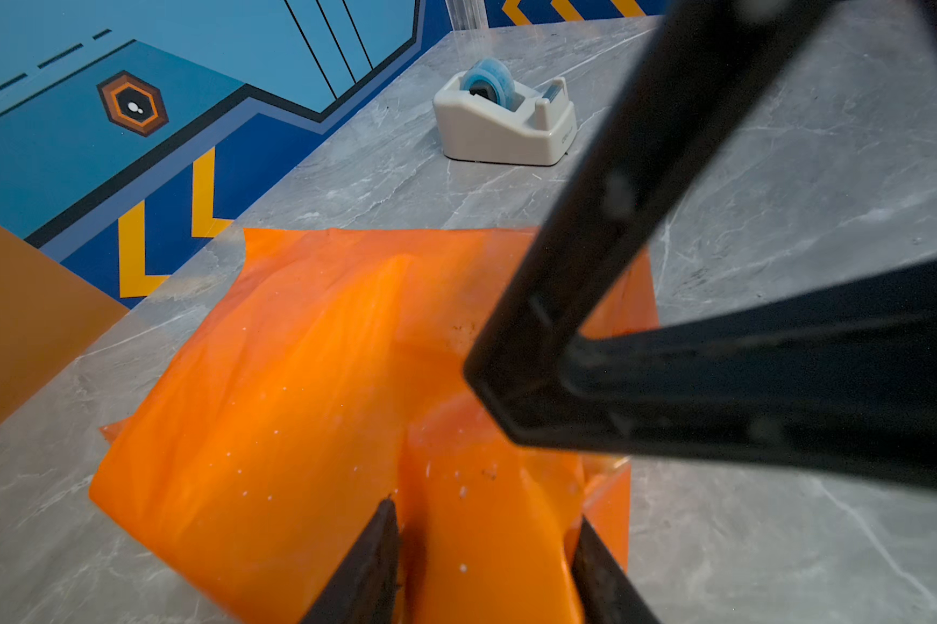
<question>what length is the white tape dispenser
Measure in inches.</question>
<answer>4.7</answer>
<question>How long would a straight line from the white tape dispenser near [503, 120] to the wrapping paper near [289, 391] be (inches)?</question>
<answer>9.9</answer>
